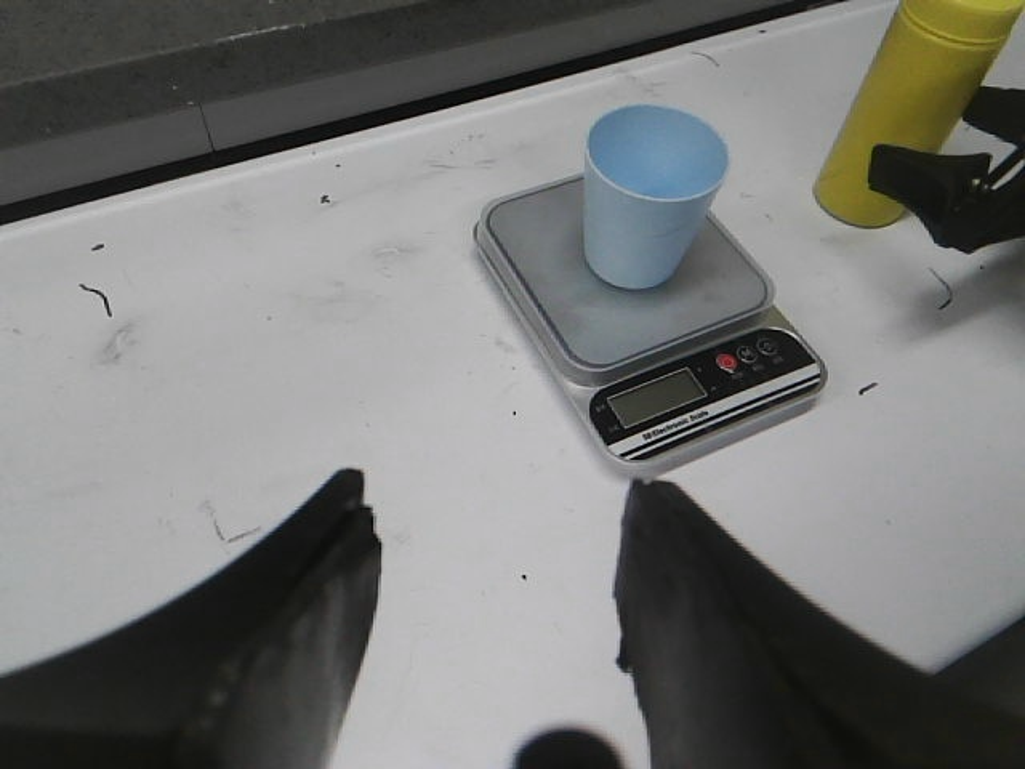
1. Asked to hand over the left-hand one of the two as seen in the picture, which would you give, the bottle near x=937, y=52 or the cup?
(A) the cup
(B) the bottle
A
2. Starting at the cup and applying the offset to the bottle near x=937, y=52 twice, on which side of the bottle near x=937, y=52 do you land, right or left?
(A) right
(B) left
A
